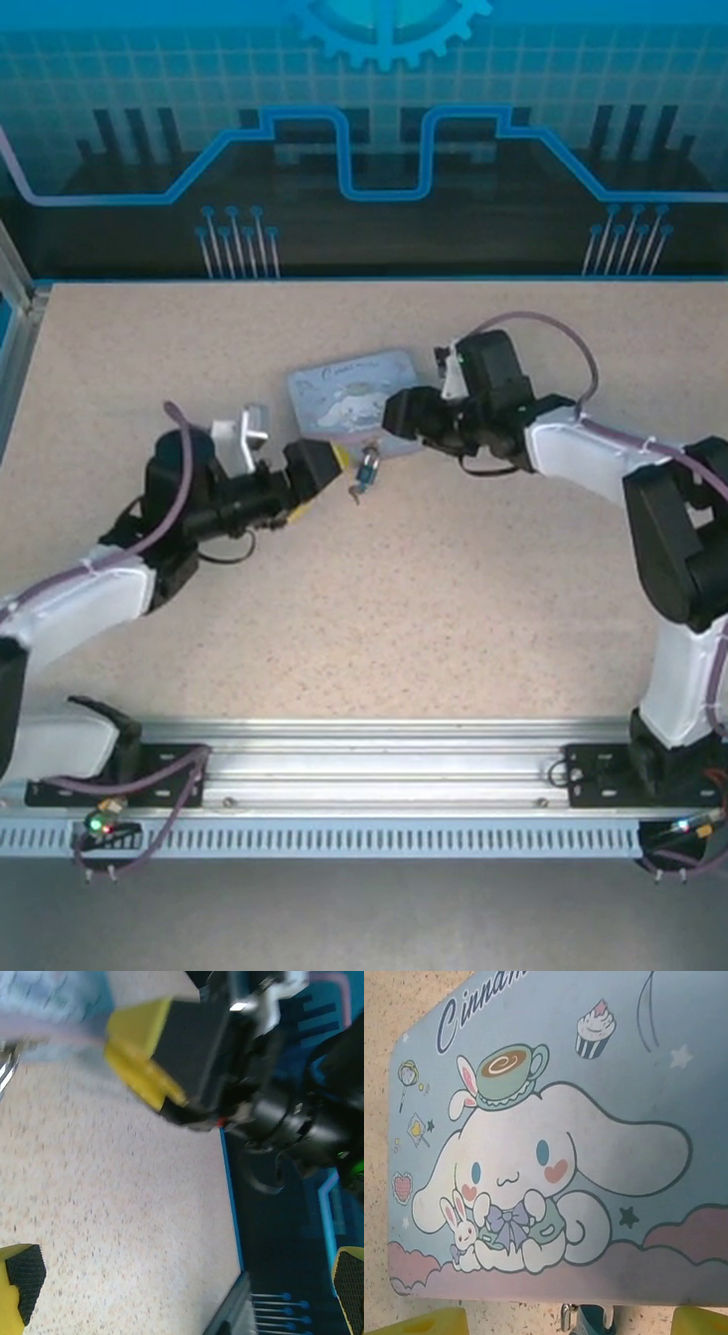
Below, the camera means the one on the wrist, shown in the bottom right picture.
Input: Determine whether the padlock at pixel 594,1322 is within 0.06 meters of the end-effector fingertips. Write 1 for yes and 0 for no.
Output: 0
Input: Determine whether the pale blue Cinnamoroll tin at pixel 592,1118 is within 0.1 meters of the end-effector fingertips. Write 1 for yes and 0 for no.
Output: 1
